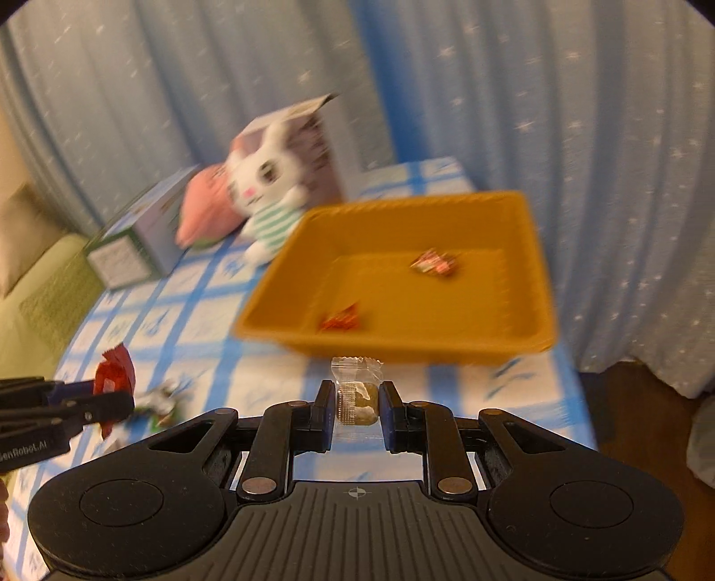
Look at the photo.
**Question:** Give me the difference in range between pixel (468, 152) and pixel (276, 358), the first being farther.
**Answer:** 23.2 cm

**Question:** Depth comparison between pixel (215, 87) and pixel (595, 376): which is farther?
**Answer:** Pixel (595, 376)

**Question:** Depth estimate for pixel (264, 142), please.
**Answer:** 41.3 cm

**Question:** Is the camera closer to pixel (313, 422) than to pixel (541, 149)? Yes or no?
**Answer:** Yes

